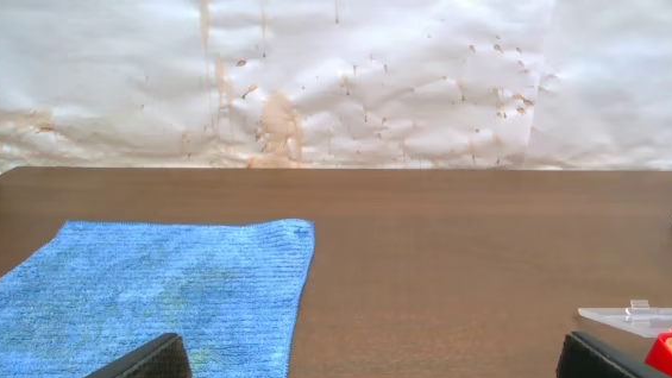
Tell me how much farther the gripper must advance to line up with the cloth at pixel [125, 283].
=> ~21.5 centimeters
Operator check: the cloth left or right of TCP?
=> left
